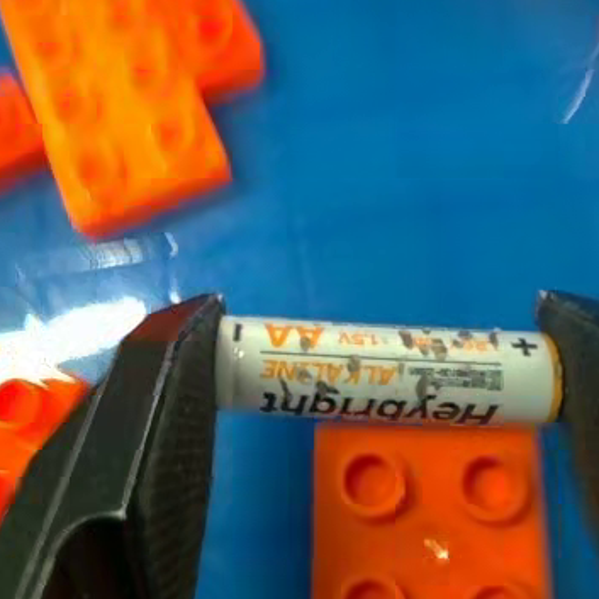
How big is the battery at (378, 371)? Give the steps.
Physical size ≈ 4.9 cm
Edges: (217, 363), (561, 382)
Apparent size = sqrt((561 - 217)^2 + (382 - 363)^2) = 345 px
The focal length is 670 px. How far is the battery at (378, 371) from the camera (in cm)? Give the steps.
Depth = focal length * physical size / apparent size = 670 * 4.9 / 345 = 9.5 cm
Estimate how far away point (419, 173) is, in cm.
13.9
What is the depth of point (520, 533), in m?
0.096
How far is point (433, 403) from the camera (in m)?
0.093
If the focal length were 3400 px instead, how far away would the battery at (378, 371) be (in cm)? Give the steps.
Depth = focal length * physical size / apparent size = 3400 * 4.9 / 345 = 48.3 cm
